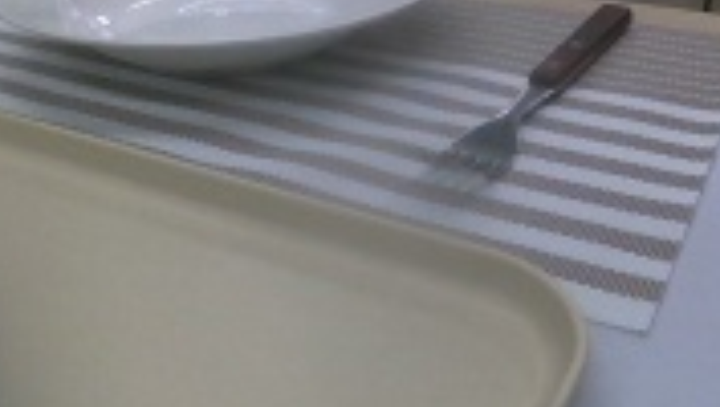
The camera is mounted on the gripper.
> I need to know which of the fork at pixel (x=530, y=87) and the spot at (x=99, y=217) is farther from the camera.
the fork at pixel (x=530, y=87)
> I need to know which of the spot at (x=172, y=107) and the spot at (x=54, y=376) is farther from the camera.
the spot at (x=172, y=107)
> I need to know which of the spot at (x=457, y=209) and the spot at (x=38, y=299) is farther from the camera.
the spot at (x=457, y=209)
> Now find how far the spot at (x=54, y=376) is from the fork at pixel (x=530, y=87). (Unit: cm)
22.5 cm
